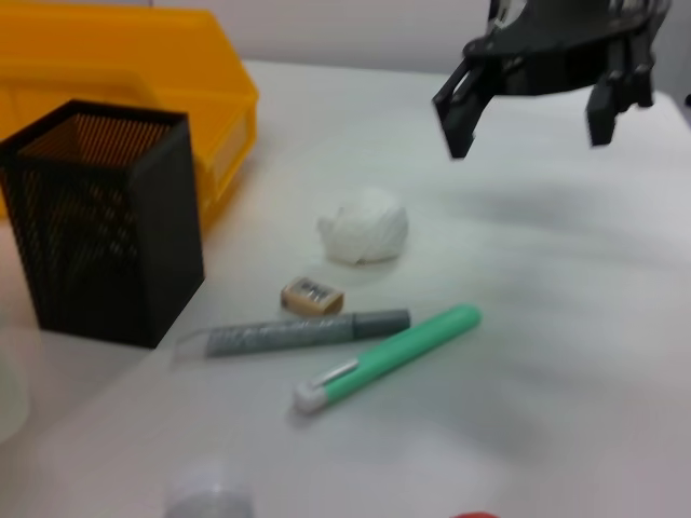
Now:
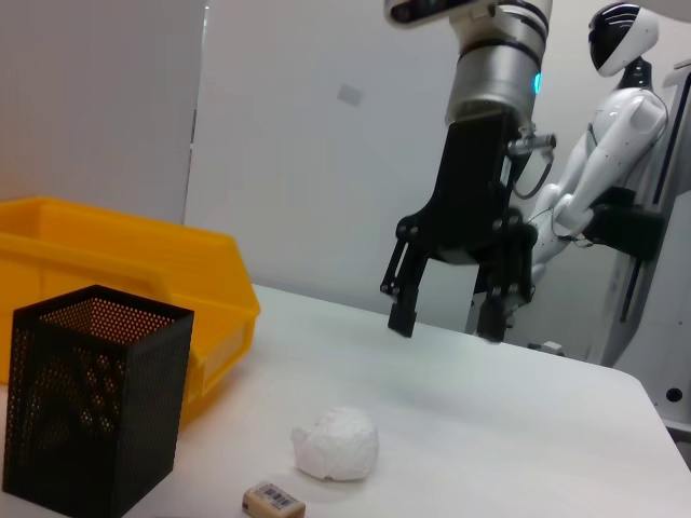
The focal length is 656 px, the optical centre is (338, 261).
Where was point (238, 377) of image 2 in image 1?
[249, 170]
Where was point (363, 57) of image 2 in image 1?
out of view
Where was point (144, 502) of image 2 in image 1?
[184, 313]
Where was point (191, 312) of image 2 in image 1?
[185, 115]
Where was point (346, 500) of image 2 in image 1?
[382, 280]
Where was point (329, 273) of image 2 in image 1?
[324, 37]
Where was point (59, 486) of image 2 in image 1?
[96, 314]
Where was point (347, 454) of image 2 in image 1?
[376, 236]
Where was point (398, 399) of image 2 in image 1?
[419, 168]
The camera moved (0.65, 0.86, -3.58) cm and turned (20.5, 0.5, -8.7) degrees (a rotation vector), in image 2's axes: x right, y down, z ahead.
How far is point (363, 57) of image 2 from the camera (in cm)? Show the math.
In image 1: out of view, so can't triangulate
Depth by eye ≈ 81.3 cm
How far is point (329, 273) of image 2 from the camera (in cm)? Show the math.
In image 1: (324, 37)
Lens distortion: small
With the camera's turn undone = (324, 37) rotated by (-20.5, -0.5, 8.7) degrees = (334, 279)
Shift in y = 279 - 273 = 6 px, too small to triangulate
Depth by eye ≈ 88.0 cm
